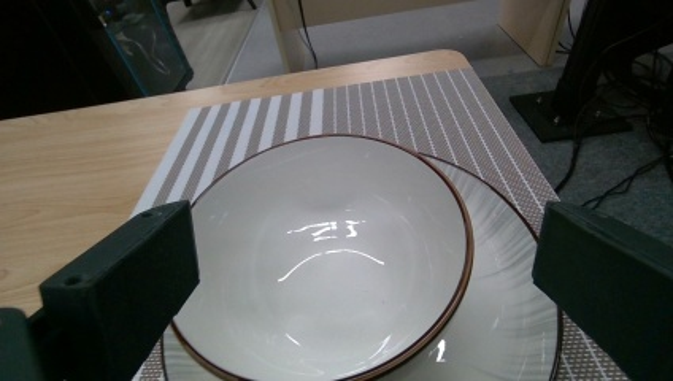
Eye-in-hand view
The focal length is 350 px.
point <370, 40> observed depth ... 80.5 inches
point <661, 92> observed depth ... 44.2 inches
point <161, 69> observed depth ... 65.9 inches
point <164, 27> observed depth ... 70.3 inches
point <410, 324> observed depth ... 6.5 inches
